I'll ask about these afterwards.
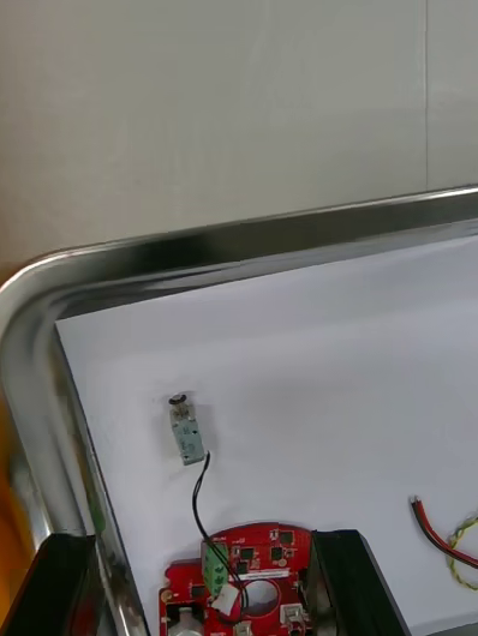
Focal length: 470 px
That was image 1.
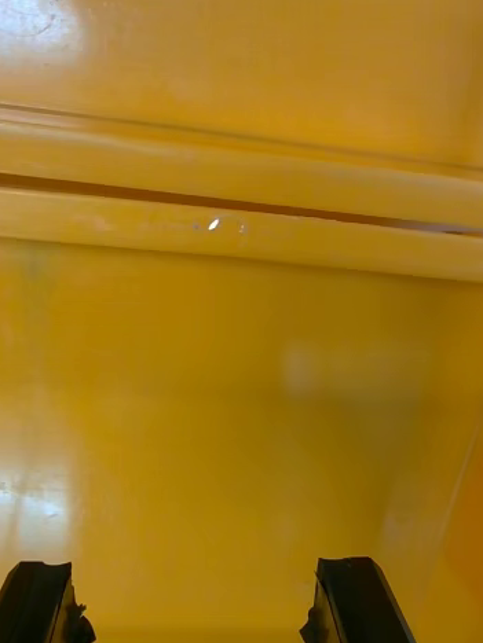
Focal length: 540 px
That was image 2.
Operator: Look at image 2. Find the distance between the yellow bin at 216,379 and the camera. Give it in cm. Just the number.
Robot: 25.5
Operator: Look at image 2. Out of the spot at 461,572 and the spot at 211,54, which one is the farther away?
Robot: spot at 461,572
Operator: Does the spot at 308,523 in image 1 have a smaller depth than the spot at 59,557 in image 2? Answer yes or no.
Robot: yes
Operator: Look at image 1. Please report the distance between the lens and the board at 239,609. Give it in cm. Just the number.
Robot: 21.6
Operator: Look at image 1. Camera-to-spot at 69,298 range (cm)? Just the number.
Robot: 15.7
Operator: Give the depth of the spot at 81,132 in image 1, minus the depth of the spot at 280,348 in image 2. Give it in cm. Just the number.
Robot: -9.6
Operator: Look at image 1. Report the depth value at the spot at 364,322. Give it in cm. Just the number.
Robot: 19.3
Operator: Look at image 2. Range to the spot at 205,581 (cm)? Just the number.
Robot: 29.4
